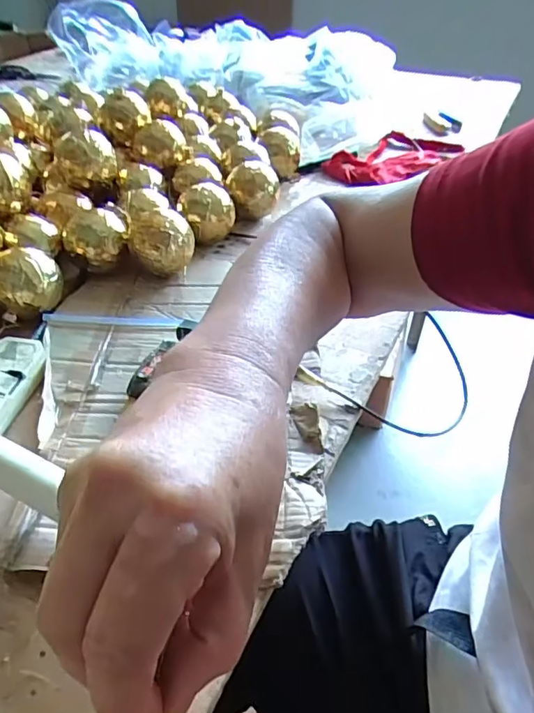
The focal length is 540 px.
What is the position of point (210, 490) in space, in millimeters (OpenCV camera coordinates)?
(-16, 38, 154)

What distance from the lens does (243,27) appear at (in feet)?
3.99

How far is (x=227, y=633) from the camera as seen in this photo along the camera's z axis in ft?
0.57

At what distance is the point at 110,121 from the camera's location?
802mm

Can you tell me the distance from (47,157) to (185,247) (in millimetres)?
337

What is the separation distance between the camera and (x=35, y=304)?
57.8cm

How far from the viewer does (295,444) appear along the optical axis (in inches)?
18.35

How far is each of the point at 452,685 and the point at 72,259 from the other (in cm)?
56.3

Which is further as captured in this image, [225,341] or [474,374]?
[474,374]

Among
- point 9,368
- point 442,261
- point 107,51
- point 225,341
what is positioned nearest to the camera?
point 225,341

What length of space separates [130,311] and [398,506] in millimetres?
890

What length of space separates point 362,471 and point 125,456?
1.18m

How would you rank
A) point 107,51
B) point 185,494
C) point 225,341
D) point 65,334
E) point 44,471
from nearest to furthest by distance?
1. point 185,494
2. point 225,341
3. point 44,471
4. point 65,334
5. point 107,51

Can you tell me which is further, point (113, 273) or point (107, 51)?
point (107, 51)

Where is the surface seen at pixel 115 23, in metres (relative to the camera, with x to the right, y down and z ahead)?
(-0.308, -0.676, 1.098)

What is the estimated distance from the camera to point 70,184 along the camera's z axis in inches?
27.62

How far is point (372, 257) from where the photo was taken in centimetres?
32.5

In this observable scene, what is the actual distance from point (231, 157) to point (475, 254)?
62.4 centimetres

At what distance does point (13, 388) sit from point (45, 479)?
15.3 centimetres

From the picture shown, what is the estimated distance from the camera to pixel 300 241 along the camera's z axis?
0.32m

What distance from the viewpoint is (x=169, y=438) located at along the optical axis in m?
0.17

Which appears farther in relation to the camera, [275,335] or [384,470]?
[384,470]

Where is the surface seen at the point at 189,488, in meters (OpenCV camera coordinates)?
(-0.021, 0.037, 0.149)
